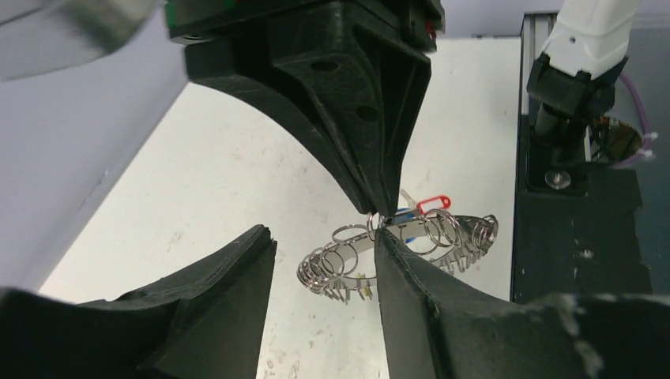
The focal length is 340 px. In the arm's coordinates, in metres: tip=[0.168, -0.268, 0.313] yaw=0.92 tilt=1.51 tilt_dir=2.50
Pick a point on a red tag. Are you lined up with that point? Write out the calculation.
Red tag: pixel (440, 200)
Going straight down, the gripper lands at: (387, 359)
Offset right in the image ≈ 0.092 m
Offset up in the image ≈ 0.202 m
Image right, in the arm's axes = (cos(yaw), sin(yaw)) = (cos(0.92), sin(0.92)) = (0.606, 0.796)
Image up, in the arm's axes = (-sin(yaw), cos(yaw)) = (-0.796, 0.606)
Move = offset right * image right + offset up * image up = 0.092 * (0.606, 0.796) + 0.202 * (-0.796, 0.606) = (-0.105, 0.196) m
Goal = tip + move = (0.168, -0.268) + (-0.105, 0.196) = (0.063, -0.072) m
Distance to move = sqrt((-0.105)^2 + 0.196^2) = 0.222 m
Lined up (within 0.02 m)? 0.222 >= 0.02, so no
